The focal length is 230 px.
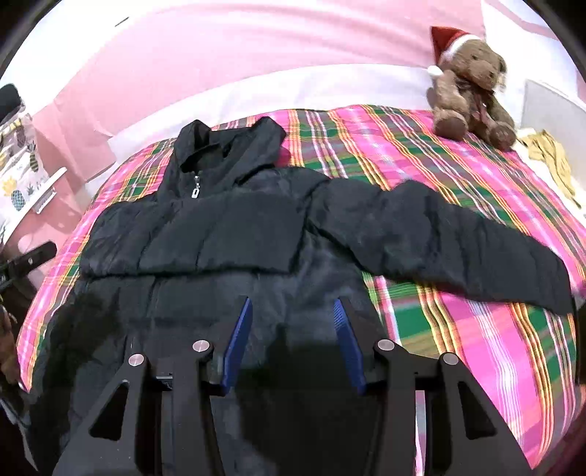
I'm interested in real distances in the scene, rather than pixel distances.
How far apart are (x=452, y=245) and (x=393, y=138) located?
0.424m

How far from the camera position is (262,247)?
25.1 cm

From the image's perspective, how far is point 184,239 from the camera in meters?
0.260

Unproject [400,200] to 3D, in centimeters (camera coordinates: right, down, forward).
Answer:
(13.6, -5.7, 25.5)

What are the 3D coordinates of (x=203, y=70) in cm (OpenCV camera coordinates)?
(-31.2, -62.3, 57.3)

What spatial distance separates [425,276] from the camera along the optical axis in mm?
206

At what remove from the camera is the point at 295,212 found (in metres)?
0.289

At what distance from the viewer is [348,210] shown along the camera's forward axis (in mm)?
264

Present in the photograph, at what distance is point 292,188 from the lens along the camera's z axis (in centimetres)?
32.5

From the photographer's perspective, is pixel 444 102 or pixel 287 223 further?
pixel 444 102

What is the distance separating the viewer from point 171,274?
0.242 meters

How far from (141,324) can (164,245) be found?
0.345 feet

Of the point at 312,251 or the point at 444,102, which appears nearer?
the point at 312,251

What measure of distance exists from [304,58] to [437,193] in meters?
0.648

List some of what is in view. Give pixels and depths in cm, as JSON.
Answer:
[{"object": "plaid blanket", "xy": [457, 322], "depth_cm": 18.1}]

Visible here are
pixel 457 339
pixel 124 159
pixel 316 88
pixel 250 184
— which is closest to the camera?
pixel 457 339

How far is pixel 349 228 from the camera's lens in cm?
24.3

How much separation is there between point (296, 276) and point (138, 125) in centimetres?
97.2
